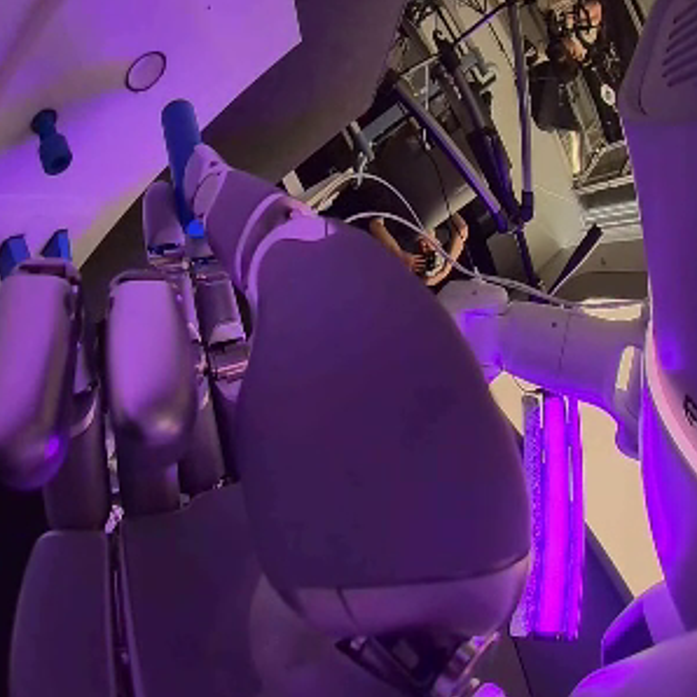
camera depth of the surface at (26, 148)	3 inches
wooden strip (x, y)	wooden strip not found
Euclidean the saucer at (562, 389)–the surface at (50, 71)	not found
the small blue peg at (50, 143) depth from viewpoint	3 inches
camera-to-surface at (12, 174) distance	3 inches
